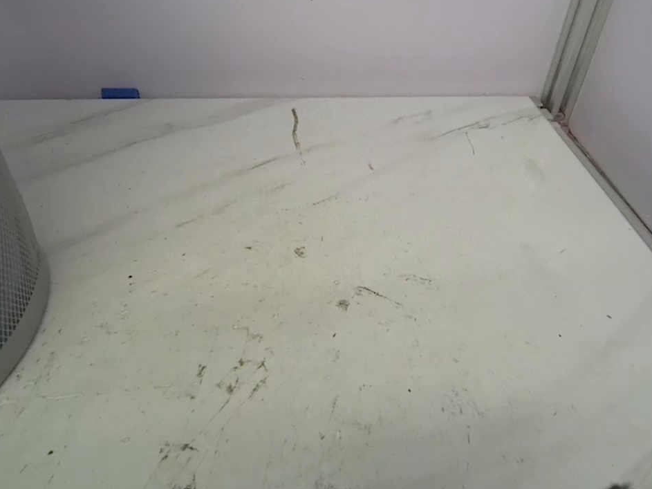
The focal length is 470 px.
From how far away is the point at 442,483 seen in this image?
232mm

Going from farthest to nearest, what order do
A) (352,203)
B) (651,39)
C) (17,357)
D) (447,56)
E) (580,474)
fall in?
(447,56)
(651,39)
(352,203)
(17,357)
(580,474)

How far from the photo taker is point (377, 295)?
1.047 feet

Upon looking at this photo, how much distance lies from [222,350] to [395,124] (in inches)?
11.32

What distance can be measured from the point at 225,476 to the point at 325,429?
0.177 ft

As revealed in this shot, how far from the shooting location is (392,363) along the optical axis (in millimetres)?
282

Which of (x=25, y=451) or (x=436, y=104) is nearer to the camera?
(x=25, y=451)

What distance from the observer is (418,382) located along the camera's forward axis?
0.27 metres

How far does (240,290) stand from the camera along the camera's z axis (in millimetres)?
322

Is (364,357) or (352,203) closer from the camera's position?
(364,357)

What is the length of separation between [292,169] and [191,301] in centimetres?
15.5

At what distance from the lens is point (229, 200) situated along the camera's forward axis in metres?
0.39

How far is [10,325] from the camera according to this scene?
0.900 ft

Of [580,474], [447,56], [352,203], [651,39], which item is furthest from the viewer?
[447,56]

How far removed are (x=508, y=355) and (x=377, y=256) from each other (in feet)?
0.37

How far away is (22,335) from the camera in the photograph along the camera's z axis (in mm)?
286

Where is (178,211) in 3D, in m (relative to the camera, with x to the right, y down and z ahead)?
(-0.111, -0.024, 0.377)

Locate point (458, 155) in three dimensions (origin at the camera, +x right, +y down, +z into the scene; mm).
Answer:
(130, -81, 440)

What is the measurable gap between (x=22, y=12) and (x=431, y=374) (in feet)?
1.58

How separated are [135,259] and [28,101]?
0.26 metres

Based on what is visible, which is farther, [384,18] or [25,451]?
[384,18]

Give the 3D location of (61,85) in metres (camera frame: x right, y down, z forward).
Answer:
(-0.269, -0.154, 0.519)

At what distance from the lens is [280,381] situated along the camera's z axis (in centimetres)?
27.4
